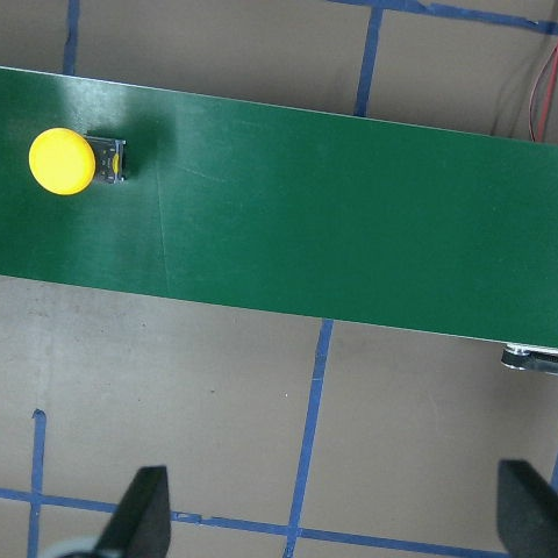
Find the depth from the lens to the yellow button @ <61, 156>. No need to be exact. 14 inches
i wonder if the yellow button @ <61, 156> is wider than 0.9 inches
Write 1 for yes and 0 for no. 1
